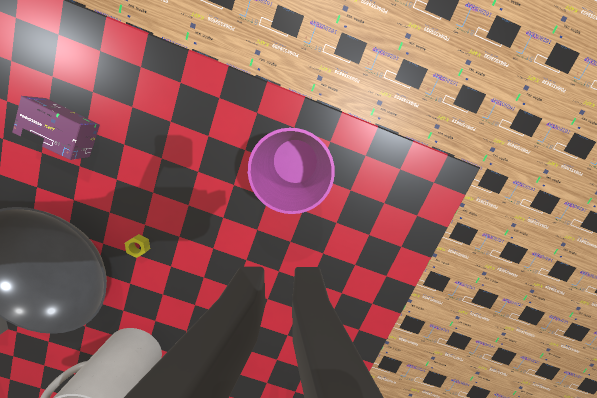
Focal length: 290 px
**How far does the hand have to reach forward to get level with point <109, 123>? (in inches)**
10.9 in

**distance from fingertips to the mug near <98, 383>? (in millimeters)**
394 mm

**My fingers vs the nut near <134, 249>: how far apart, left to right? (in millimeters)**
230 mm to the left

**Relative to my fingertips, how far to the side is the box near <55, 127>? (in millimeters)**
281 mm to the left

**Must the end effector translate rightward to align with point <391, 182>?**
yes

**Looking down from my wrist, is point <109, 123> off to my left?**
yes

